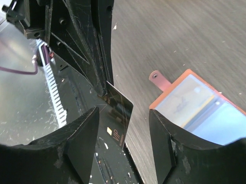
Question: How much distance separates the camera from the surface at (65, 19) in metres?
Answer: Roughly 0.152m

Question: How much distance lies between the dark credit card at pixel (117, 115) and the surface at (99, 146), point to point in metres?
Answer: Roughly 0.192m

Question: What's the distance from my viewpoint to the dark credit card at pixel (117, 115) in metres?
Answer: Roughly 0.174m

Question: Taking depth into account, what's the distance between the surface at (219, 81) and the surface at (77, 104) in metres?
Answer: Roughly 0.298m

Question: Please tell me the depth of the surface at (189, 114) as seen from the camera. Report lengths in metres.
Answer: Roughly 0.278m

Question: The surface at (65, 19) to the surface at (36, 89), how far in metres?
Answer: Roughly 0.371m

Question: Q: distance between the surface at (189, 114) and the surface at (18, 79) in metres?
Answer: Roughly 0.500m

